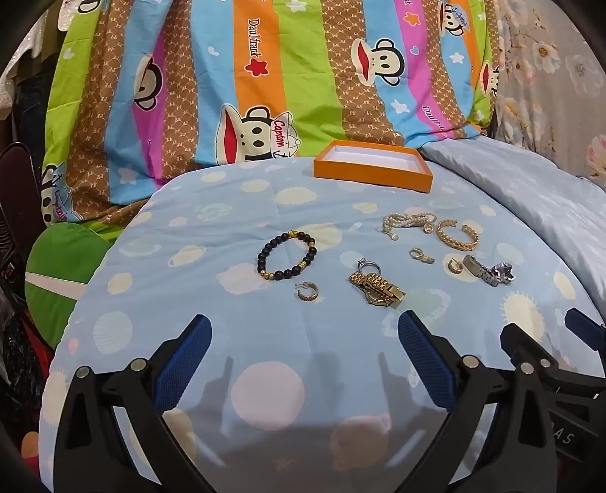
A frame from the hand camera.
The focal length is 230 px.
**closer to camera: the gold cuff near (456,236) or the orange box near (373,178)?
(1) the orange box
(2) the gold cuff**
(2) the gold cuff

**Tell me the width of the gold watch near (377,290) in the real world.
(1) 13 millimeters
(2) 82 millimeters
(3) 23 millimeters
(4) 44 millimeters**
(3) 23 millimeters

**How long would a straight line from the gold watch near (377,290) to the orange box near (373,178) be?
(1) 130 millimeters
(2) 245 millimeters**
(2) 245 millimeters

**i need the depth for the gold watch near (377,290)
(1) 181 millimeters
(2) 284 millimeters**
(1) 181 millimeters

